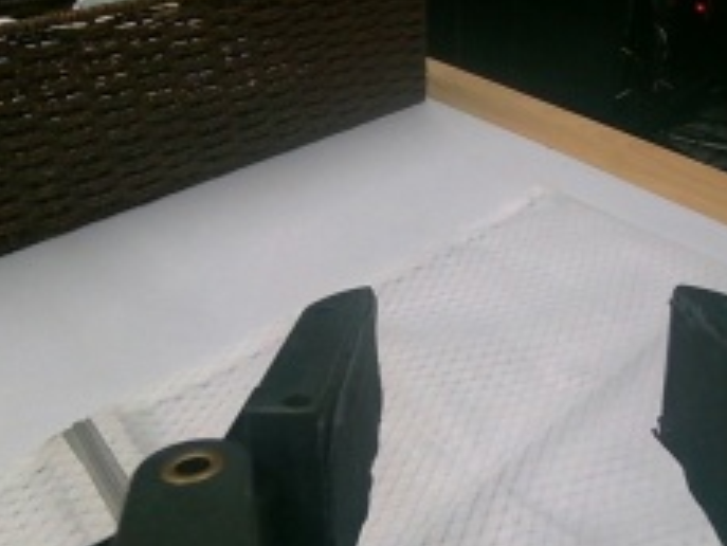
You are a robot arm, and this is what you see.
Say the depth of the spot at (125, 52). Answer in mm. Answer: around 416 mm
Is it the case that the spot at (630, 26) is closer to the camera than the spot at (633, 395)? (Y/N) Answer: N
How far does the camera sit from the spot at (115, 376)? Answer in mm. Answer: around 343 mm
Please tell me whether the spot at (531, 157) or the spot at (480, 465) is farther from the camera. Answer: the spot at (531, 157)
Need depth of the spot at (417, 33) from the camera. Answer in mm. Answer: around 536 mm
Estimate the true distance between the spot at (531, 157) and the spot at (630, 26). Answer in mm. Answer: around 1471 mm
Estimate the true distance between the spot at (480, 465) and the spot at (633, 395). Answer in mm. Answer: around 81 mm
